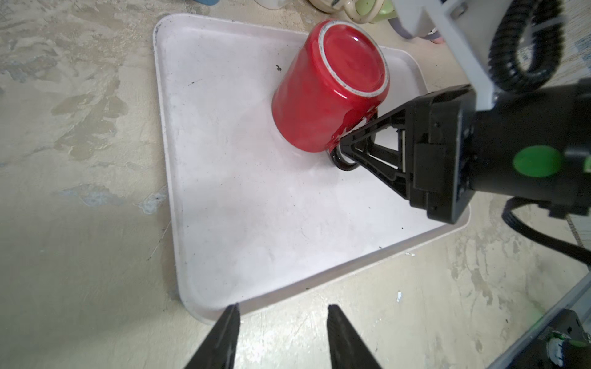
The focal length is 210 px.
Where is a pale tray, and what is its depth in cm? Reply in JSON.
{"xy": [255, 208], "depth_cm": 18.7}
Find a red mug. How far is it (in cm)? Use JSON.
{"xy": [319, 105], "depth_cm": 16.5}
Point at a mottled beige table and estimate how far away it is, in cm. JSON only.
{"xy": [80, 224], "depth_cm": 14.6}
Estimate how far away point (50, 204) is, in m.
0.143
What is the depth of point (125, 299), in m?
0.146
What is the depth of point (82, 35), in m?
0.170
